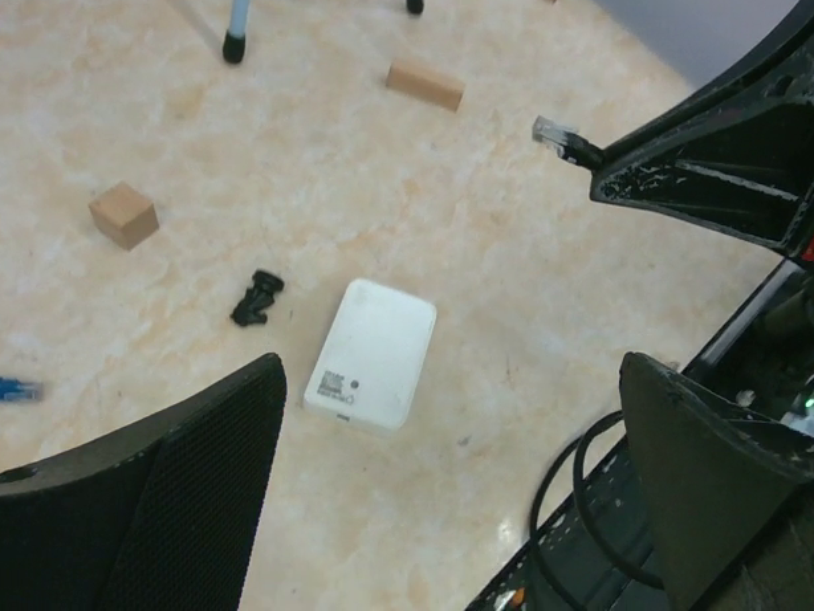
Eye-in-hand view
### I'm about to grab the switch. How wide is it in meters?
about 0.070 m

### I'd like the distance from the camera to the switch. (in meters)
about 0.402 m

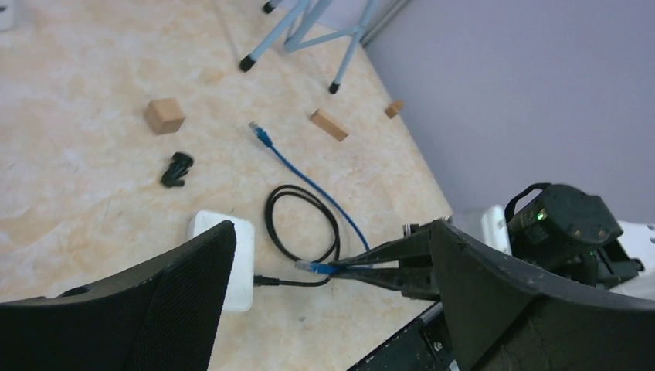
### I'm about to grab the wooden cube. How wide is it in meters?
about 0.040 m

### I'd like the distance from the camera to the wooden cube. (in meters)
about 0.377 m

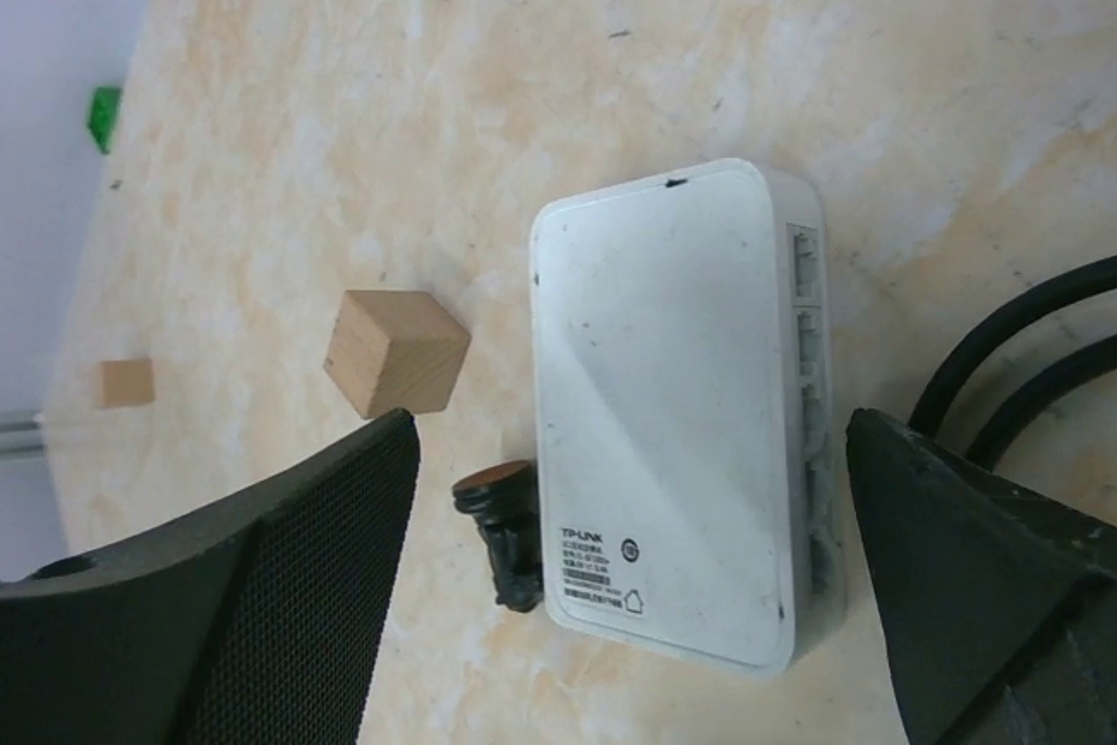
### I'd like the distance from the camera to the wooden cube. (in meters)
about 0.217 m

